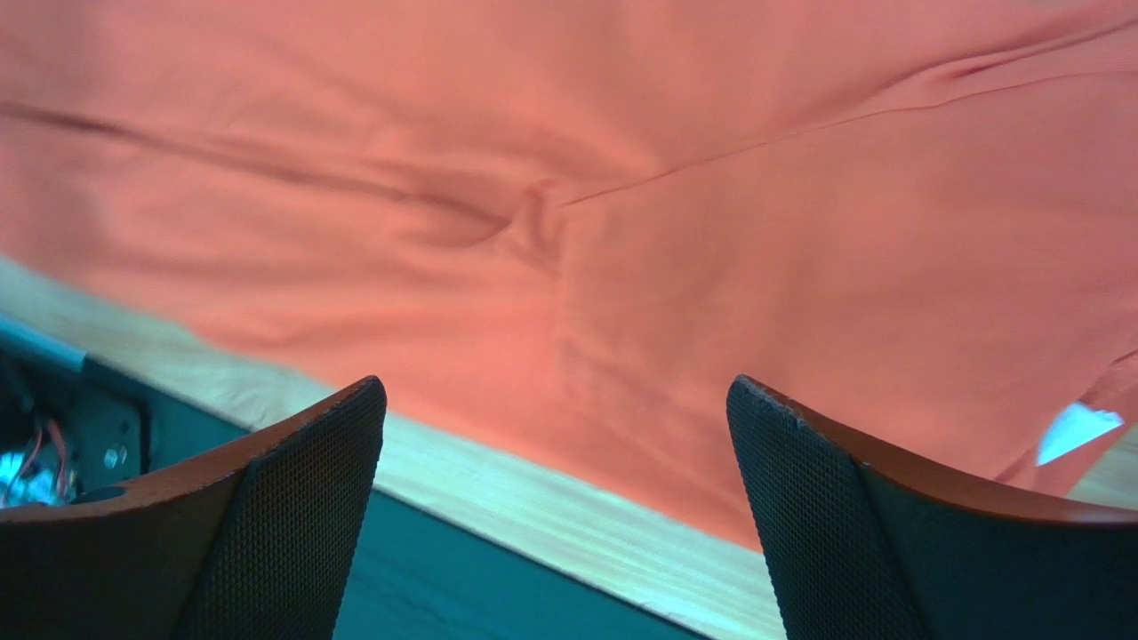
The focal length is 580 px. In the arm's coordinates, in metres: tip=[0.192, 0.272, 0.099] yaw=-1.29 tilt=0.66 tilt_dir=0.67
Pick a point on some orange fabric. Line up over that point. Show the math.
Orange fabric: at (555, 210)
Going straight down, the gripper lands at: (624, 303)
Gap right in the picture ≈ -0.029 m
Gap up in the picture ≈ 0.036 m
Picture right, in the arm's axes = (cos(yaw), sin(yaw)) = (cos(-1.29), sin(-1.29)) = (0.277, -0.961)
Picture up, in the arm's axes = (-sin(yaw), cos(yaw)) = (0.961, 0.277)
Move = gap right * picture right + gap up * picture up = -0.029 * (0.277, -0.961) + 0.036 * (0.961, 0.277) = (0.027, 0.038) m
Goal = tip + move = (0.192, 0.272) + (0.027, 0.038) = (0.219, 0.310) m
Length of the move = sqrt(0.027^2 + 0.038^2) = 0.047 m
Already lined up (within 0.02 m)? 0.047 >= 0.02, so no
